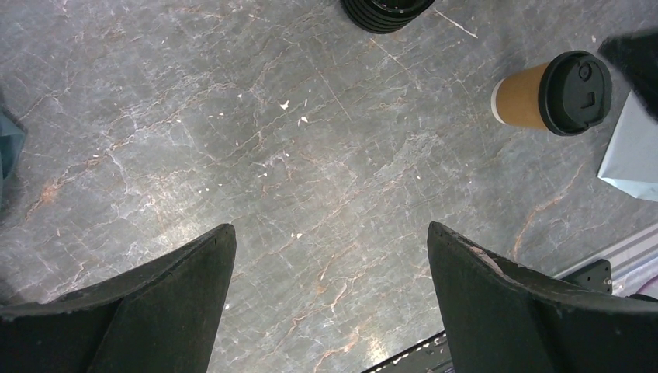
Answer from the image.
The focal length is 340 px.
Is the black lid at (576, 81) leftward or rightward of the gripper?
Answer: right
Forward distance along the gripper's pointing direction, fingertips to the black lid at (576, 81)?
Answer: 21.6 centimeters
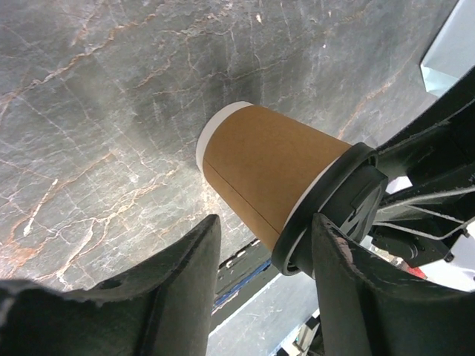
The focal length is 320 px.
Forward distance along the gripper's pointing direction, fingertips to the brown cardboard cup carrier?
Answer: 4.2 centimeters
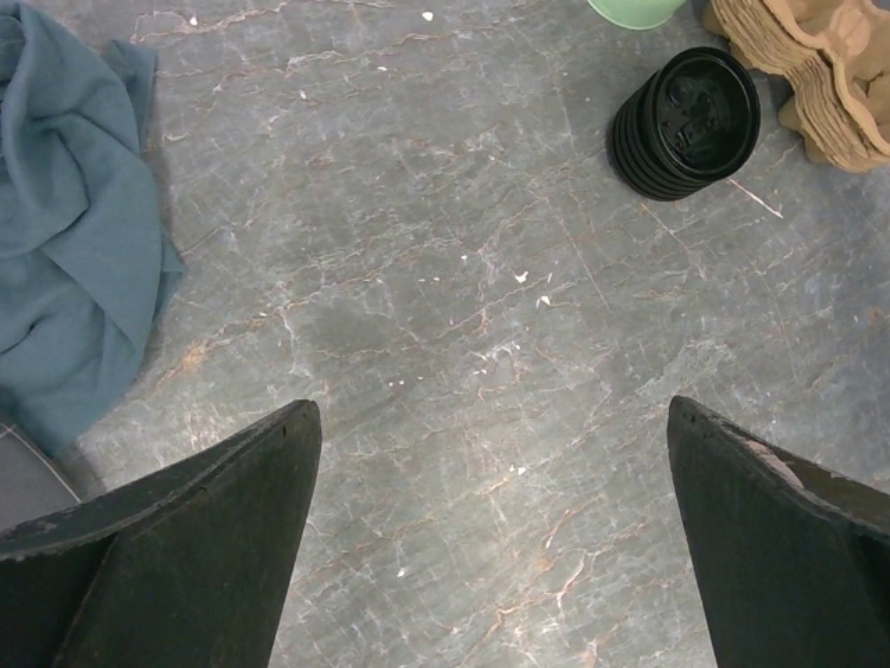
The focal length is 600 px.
Forward distance along the gripper's pointing direction, fingertips to the cloth at (41, 267)?
Answer: 15.7 centimeters
